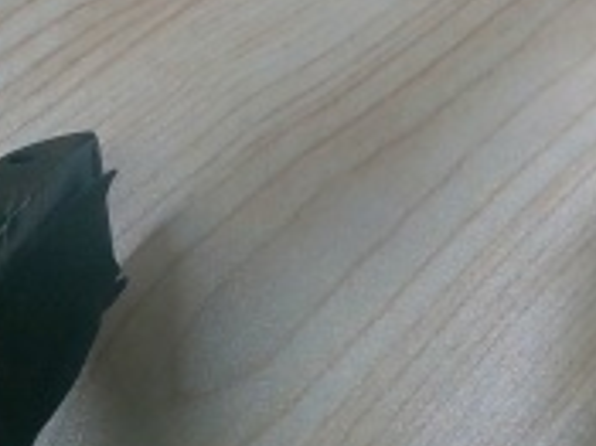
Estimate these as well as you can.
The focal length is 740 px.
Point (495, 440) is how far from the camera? 9.7 cm
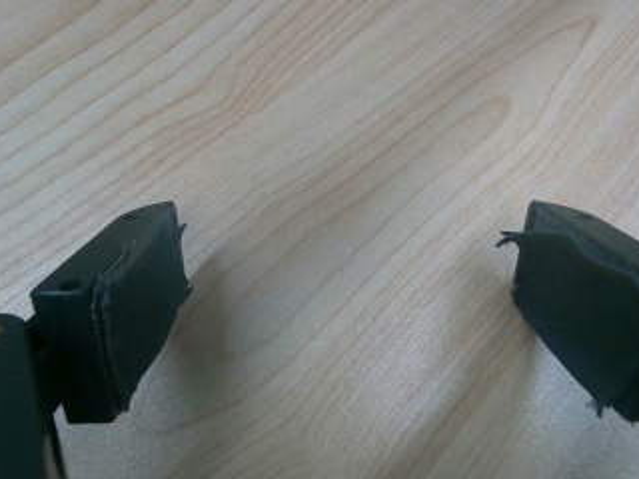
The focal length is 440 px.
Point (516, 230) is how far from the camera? 11.2 cm
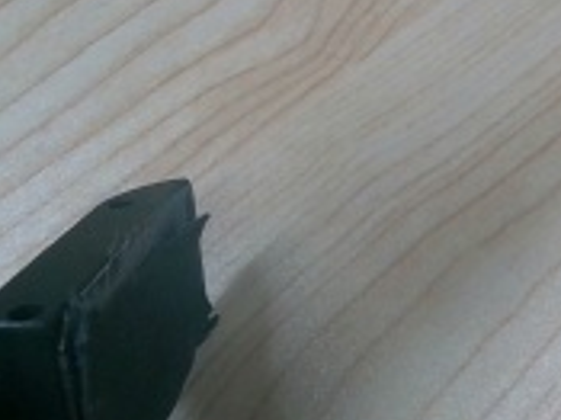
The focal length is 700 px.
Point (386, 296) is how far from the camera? 10.5 cm
